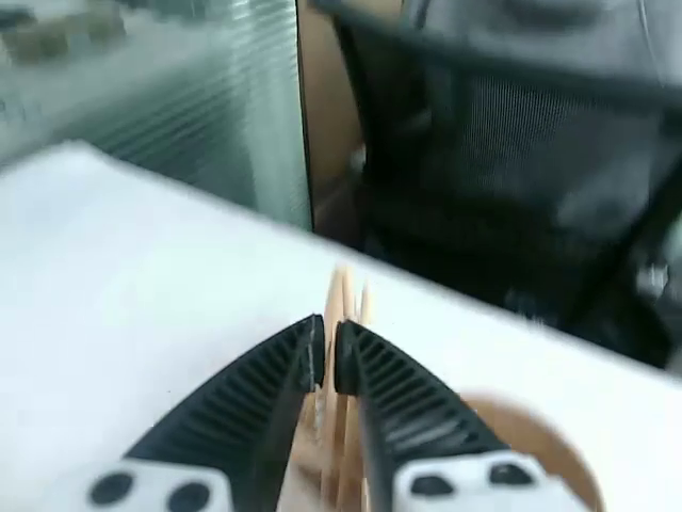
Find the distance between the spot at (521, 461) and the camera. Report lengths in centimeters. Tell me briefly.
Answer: The distance from the camera to the spot at (521, 461) is 7.8 centimeters.
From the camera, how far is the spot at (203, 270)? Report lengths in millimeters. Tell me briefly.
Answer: From where the picture was taken, the spot at (203, 270) is about 489 millimeters away.
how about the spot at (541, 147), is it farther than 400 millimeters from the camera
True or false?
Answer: True
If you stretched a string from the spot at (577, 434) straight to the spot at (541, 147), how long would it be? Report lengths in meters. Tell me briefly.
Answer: Between the spot at (577, 434) and the spot at (541, 147), the distance is 0.390 meters.
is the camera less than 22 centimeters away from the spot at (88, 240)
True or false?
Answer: False
